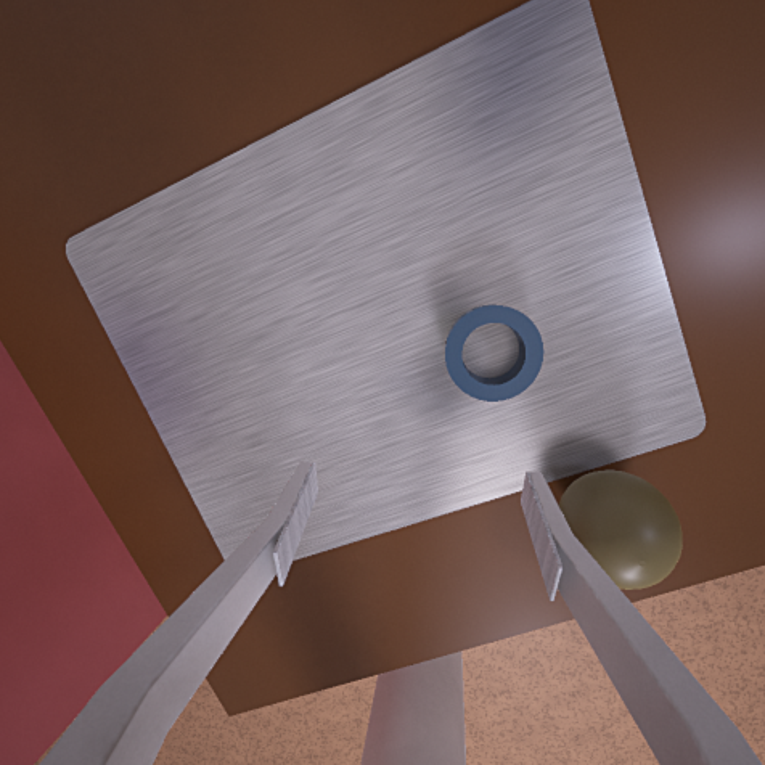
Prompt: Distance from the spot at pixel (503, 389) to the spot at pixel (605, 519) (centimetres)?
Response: 7.5 cm

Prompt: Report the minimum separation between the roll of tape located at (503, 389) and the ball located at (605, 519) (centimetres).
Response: 5.5 cm

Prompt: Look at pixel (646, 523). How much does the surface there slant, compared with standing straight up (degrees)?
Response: 53°

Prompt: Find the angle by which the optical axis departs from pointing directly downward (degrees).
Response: 15°

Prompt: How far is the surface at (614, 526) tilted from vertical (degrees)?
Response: 52°

